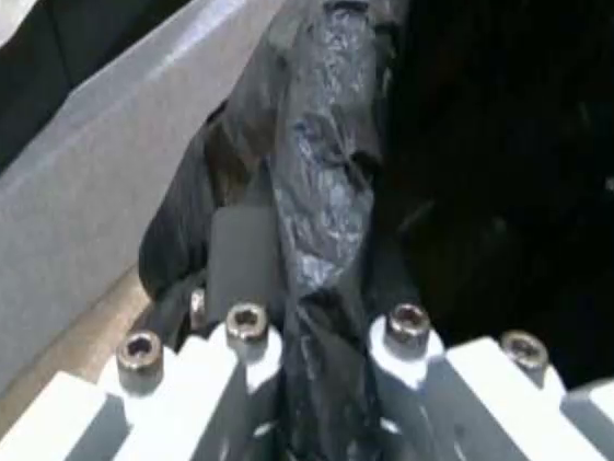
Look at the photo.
Give me the depth of point <141, 42>.
[1] 290 mm [2] 81 mm [3] 153 mm [4] 550 mm
4

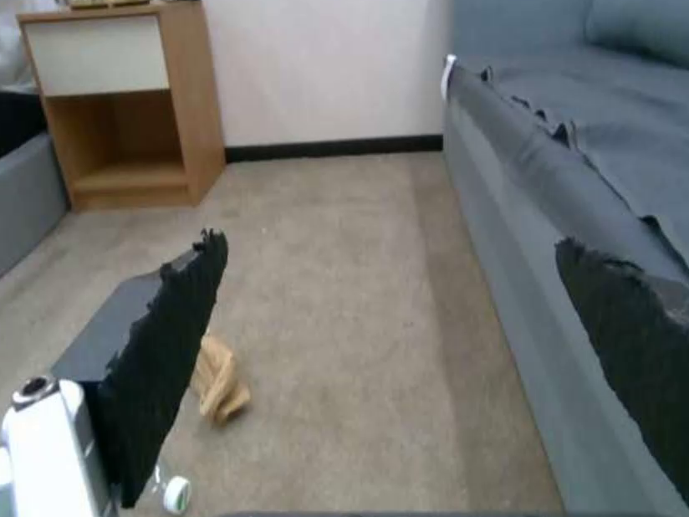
Give me the depth of point <451, 279>.
[1] 887 mm [2] 2628 mm [3] 1527 mm [4] 515 mm
1

